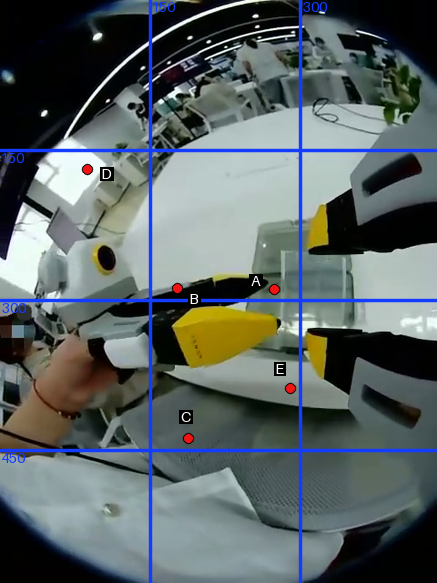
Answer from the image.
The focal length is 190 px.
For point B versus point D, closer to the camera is point B.
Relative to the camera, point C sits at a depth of 20 cm.
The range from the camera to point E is 25 cm.
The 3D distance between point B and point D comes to 553 cm.
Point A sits 32 cm from the camera.
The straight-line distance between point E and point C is 16 cm.
